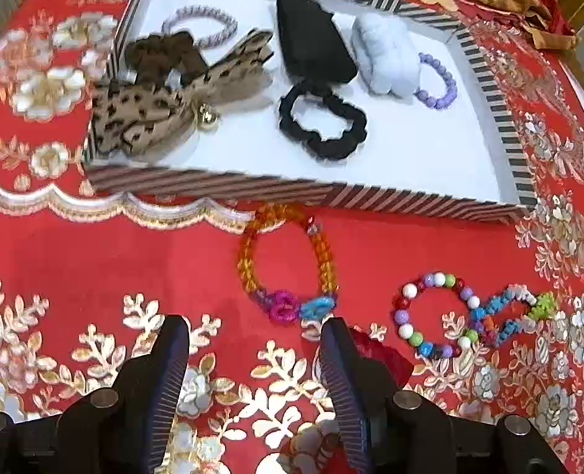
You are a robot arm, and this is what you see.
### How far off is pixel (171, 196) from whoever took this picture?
Approximately 0.232 metres

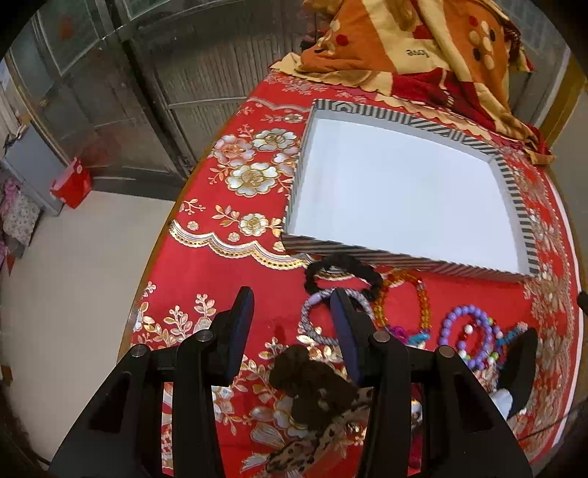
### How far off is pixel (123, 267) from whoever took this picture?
Approximately 1.155 metres

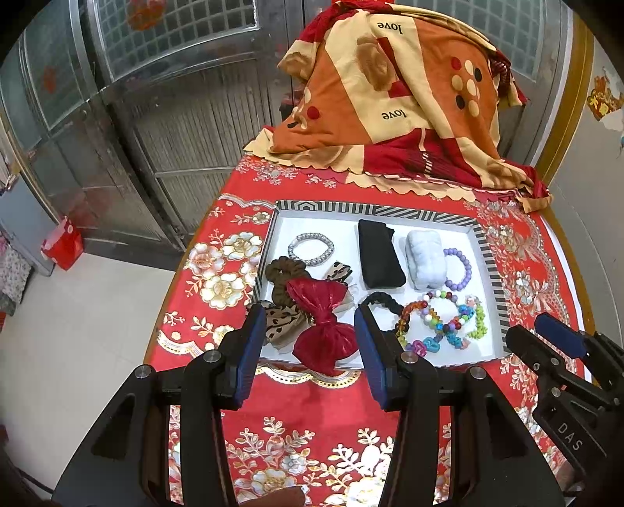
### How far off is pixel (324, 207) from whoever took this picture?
Approximately 0.356 metres

